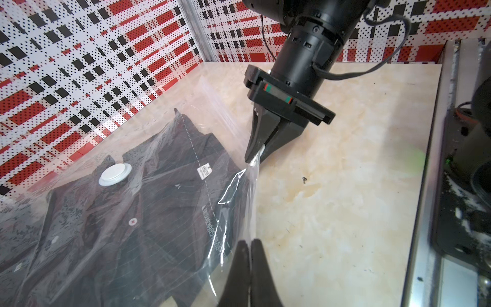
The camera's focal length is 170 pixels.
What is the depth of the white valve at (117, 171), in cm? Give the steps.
Physical span ≈ 6.6 cm
Opposite edges: (98, 181), (131, 166)
Span in pixels = √((131 - 98)² + (181 - 166)²) = 36 px
Depth = focal length × physical span / span in pixels = 170 × 6.6 / 36 = 31.2 cm
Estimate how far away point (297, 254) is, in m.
0.193
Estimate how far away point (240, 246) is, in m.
0.087
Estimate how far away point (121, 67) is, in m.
0.564
